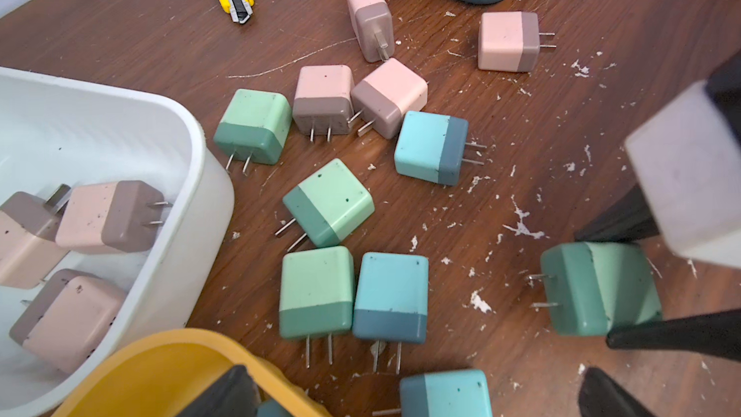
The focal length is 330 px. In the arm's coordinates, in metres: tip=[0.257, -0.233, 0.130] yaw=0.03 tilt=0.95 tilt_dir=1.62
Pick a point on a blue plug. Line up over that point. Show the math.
Blue plug: pixel (447, 412)
Where the gripper would land: (415, 372)
Error right in the image ≈ 0.015 m
Error up in the image ≈ -0.016 m
Image right, in the arm's axes = (cos(yaw), sin(yaw)) = (cos(0.03), sin(0.03)) = (1.000, 0.030)
Image up, in the arm's axes = (-sin(yaw), cos(yaw)) = (-0.030, 1.000)
Move = error right × image right + error up × image up = 0.015 × (1.000, 0.030) + (-0.016) × (-0.030, 1.000) = (0.015, -0.016) m
Target = tip + move = (0.257, -0.233) + (0.015, -0.016) = (0.272, -0.249) m
Length of the move = √(0.015² + (-0.016)²) = 0.022 m
Lined up before the move (within 0.02 m)? 0.022 ≥ 0.02, so no
